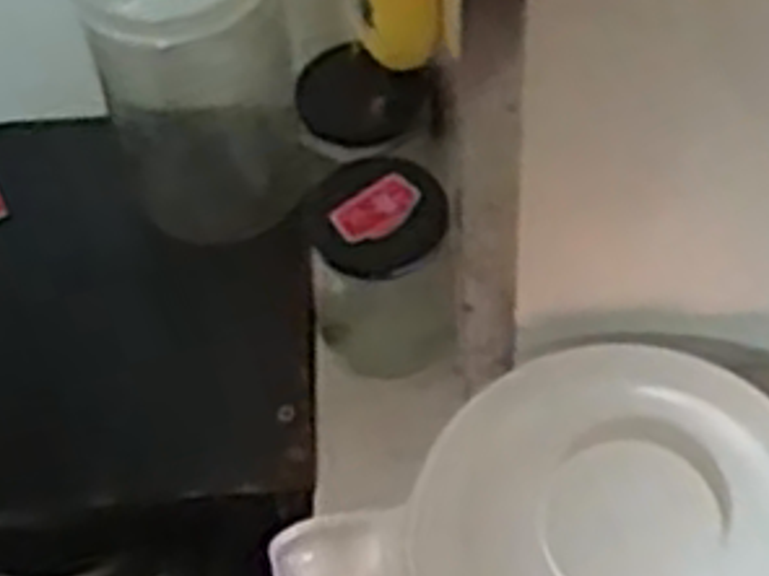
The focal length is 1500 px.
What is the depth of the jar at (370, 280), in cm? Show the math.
Edge pixels: (375, 156), (385, 378)
Actual size ≈ 10.7 cm
Size in the image = √((385 − 375)² + (378 − 156)²) = 222 px
Distance = focal length × actual size ÷ size in the image = 1500 × 10.7 ÷ 222 = 72.3 cm
